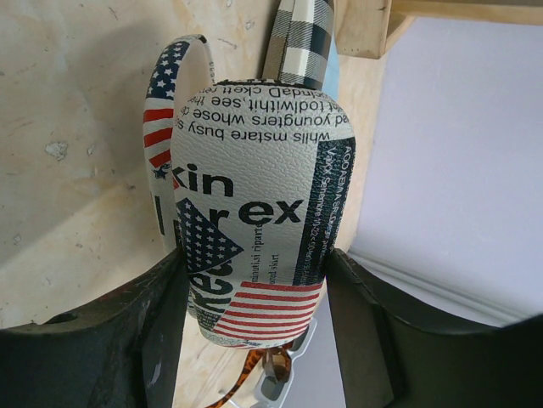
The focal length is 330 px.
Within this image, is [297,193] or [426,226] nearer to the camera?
[297,193]

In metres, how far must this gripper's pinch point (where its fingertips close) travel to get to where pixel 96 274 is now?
0.093

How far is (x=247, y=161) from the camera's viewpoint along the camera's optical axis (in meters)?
0.102

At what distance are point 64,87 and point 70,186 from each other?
41 mm

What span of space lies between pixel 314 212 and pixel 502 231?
69.4 cm

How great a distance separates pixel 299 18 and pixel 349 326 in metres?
0.211

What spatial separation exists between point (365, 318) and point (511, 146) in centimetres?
62.0

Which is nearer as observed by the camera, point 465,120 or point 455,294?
point 465,120

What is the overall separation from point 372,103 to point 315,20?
0.385 metres

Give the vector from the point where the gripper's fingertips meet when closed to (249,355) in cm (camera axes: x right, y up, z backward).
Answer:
(-2.0, -14.1, -21.0)

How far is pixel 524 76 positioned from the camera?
480 mm

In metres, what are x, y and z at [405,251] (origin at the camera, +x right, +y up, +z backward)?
(0.330, -0.108, -0.811)

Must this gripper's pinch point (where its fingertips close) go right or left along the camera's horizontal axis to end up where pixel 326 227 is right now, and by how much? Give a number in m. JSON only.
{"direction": "right", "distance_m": 0.024}

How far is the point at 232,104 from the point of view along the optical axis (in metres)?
0.095

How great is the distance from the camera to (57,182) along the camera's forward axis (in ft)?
0.457

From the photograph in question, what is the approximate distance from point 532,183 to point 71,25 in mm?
686

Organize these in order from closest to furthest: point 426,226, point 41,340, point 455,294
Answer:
point 41,340 → point 426,226 → point 455,294

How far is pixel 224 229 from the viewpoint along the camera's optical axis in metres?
0.115

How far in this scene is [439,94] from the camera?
1.811 feet

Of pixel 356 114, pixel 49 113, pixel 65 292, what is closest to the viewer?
pixel 49 113

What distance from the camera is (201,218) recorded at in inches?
4.44

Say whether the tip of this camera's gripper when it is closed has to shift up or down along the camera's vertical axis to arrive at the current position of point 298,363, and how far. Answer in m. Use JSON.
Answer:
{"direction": "down", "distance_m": 0.299}

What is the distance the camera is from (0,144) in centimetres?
11.7

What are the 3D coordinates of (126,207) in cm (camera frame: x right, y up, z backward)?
(-7.7, -0.1, -17.7)

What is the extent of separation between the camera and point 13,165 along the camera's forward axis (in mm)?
123

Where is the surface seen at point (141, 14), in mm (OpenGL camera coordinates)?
(-59, 86, -148)

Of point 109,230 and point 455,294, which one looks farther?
point 455,294
